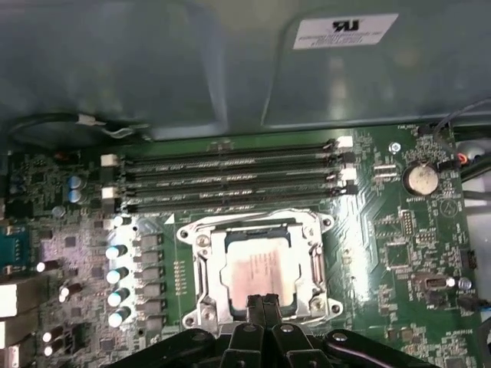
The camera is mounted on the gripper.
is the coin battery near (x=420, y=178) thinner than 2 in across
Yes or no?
yes
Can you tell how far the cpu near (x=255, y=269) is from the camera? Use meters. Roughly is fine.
About 0.19 m from the camera.
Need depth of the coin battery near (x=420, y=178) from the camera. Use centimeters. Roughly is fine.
It's 20 cm away.
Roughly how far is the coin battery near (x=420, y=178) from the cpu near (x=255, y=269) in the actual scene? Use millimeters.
Around 125 mm, point to point.
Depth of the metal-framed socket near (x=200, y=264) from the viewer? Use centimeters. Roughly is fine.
Looks like 20 cm.
